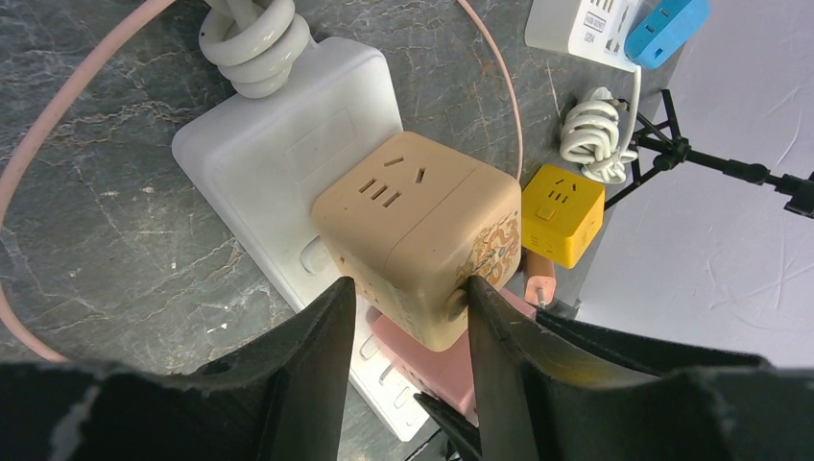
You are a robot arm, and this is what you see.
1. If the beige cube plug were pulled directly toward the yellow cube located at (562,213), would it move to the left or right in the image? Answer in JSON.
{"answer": "right"}
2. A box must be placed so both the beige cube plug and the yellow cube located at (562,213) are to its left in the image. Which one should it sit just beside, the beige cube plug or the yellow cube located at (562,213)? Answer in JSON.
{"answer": "the yellow cube"}
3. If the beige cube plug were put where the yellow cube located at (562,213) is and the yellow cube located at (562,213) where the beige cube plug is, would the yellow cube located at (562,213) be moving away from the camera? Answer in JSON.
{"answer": "no"}
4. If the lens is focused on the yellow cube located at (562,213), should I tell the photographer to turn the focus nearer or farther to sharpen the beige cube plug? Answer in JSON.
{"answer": "nearer"}
